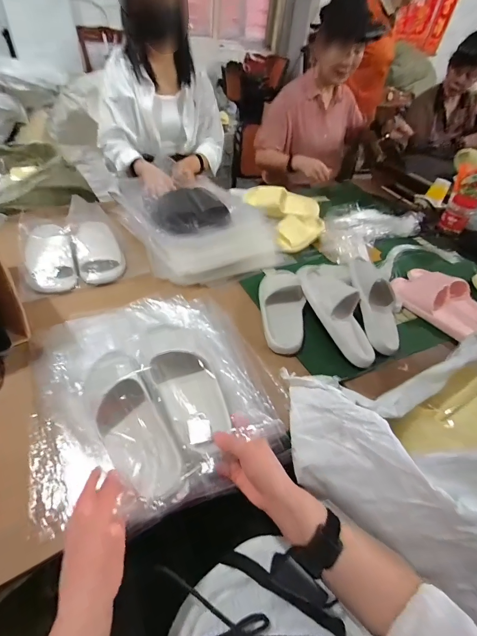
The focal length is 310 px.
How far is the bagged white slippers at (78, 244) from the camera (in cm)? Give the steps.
Opposite edges: (20, 246), (120, 246)
Physical size ≈ 27.3 cm
Size in pixels = 120 - 20 = 100 px
Distance = focal length × physical size / size in pixels = 310 × 27.3 / 100 = 84.6 cm
